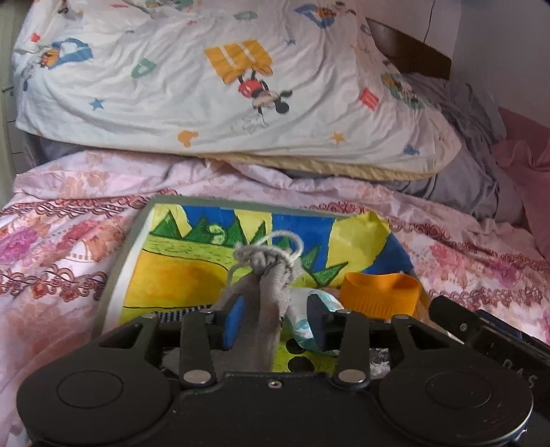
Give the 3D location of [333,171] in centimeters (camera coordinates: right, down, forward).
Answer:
(10.6, -9.5, 47.0)

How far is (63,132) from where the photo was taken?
1.094 feet

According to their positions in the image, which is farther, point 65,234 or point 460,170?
point 460,170

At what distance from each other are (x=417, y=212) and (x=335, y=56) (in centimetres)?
35.7

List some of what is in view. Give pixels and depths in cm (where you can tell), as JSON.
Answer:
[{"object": "colourful-lined box", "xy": [173, 276], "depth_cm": 28.8}, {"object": "white drawstring", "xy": [297, 245]}]

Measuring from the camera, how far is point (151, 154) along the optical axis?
1.400ft

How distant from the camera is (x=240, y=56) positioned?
0.406m

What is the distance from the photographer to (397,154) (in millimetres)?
457

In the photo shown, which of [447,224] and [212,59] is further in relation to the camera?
[447,224]

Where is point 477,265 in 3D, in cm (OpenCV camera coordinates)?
(39.5, 7.6, 40.0)

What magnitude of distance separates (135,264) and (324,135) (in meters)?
0.359

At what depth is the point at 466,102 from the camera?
783 mm

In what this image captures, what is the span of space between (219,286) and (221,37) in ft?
1.476

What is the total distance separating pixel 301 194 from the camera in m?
0.470

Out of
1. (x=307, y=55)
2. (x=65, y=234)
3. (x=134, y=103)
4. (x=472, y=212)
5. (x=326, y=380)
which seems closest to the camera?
(x=326, y=380)

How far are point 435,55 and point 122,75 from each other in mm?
1380

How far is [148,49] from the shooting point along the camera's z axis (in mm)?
382

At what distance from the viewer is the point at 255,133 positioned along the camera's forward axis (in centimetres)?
42.5
